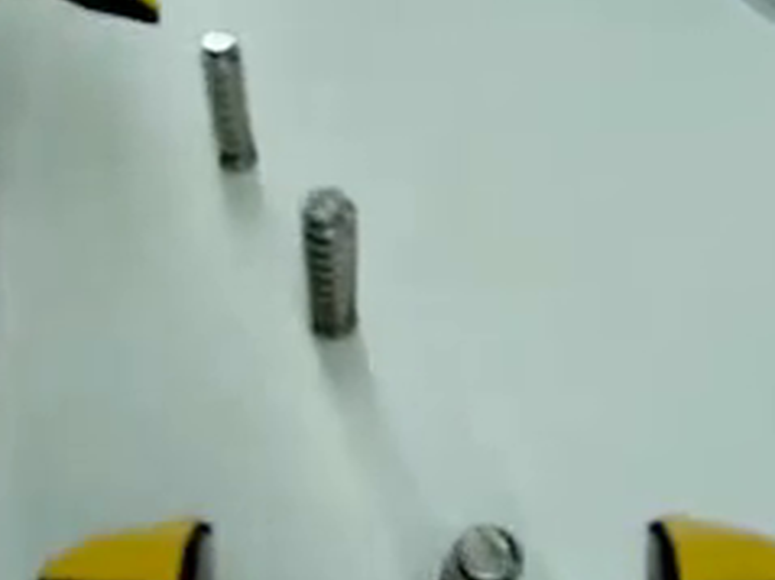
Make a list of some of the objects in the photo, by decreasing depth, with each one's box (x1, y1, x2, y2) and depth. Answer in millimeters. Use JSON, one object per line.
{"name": "silver metal bolt", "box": [201, 32, 256, 172], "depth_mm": 228}
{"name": "silver metal bolt", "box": [302, 188, 360, 337], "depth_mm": 179}

